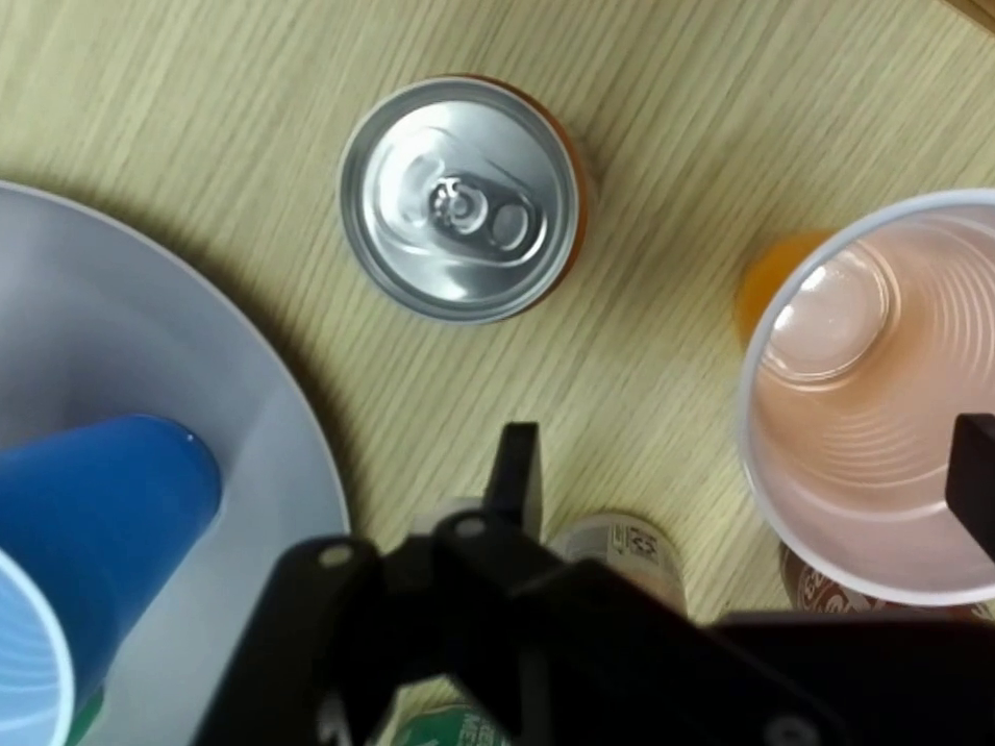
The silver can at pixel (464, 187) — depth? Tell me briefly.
Roughly 16.9 cm from the viewpoint.
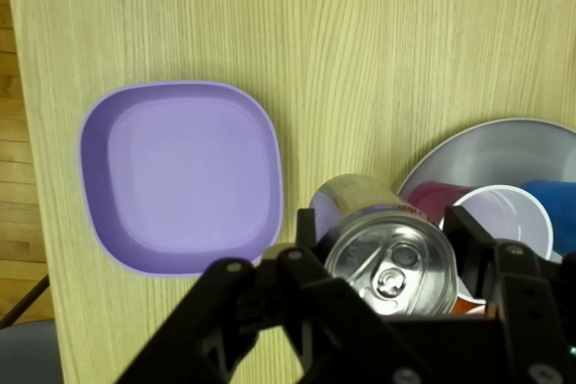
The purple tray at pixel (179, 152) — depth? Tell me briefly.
Roughly 38.9 cm from the viewpoint.
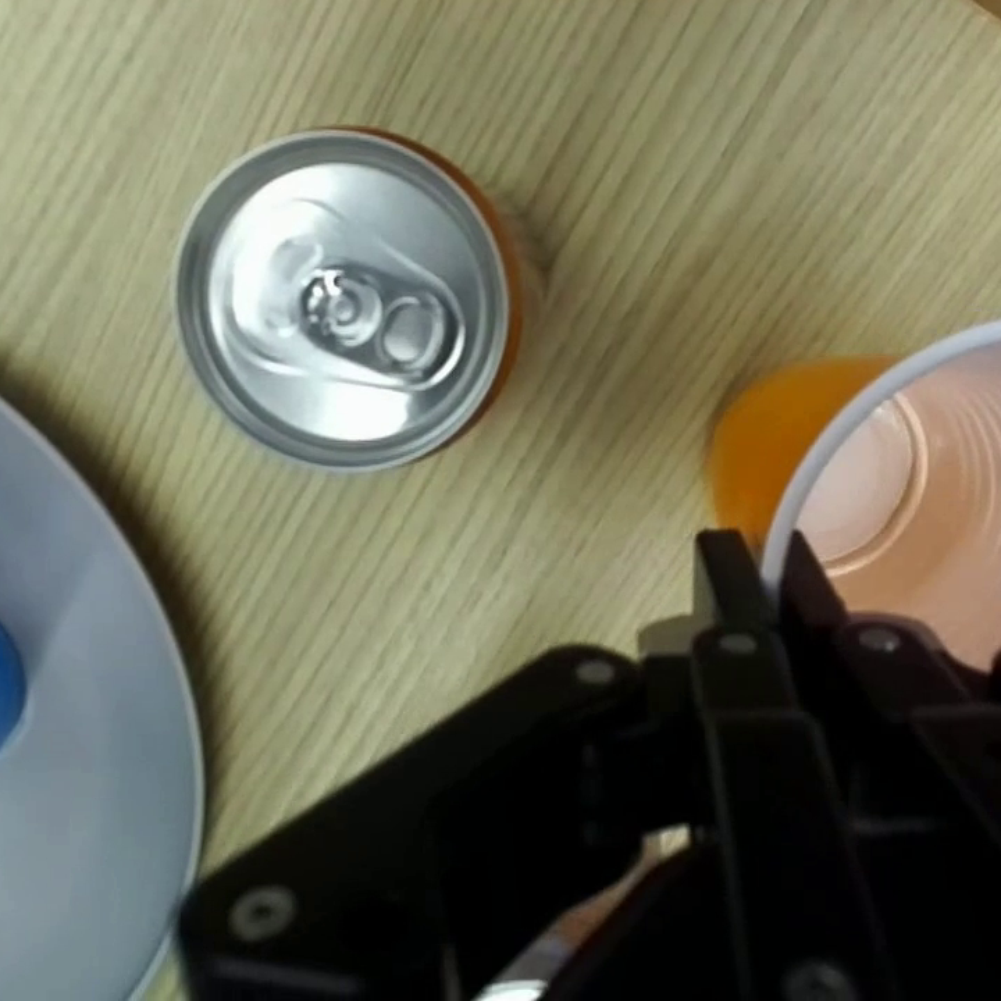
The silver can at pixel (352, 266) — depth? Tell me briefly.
Roughly 16.2 cm from the viewpoint.
